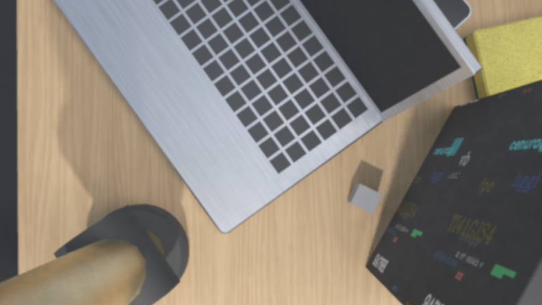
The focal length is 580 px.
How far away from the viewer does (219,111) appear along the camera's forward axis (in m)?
0.584

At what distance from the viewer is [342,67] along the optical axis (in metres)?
0.586

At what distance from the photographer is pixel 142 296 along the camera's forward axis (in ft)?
1.512

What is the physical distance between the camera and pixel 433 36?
1.377 feet

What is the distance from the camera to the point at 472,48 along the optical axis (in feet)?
1.899

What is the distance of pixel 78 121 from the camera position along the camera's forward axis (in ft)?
1.949

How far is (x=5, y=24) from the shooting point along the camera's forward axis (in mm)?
1389

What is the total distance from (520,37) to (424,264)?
27.1 cm

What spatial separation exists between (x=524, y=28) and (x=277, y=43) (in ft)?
0.793

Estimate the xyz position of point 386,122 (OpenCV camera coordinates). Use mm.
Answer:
(118, -31, 597)

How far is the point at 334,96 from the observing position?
584 mm

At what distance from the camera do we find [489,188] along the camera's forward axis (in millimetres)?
392

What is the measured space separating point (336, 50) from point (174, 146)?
0.188 m

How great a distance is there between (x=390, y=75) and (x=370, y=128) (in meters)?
0.085

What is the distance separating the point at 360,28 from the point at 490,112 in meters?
0.129

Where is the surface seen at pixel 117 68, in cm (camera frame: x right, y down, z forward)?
(-15.4, -8.4, 58.4)

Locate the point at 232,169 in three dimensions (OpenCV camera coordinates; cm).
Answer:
(-3.9, 1.7, 58.2)
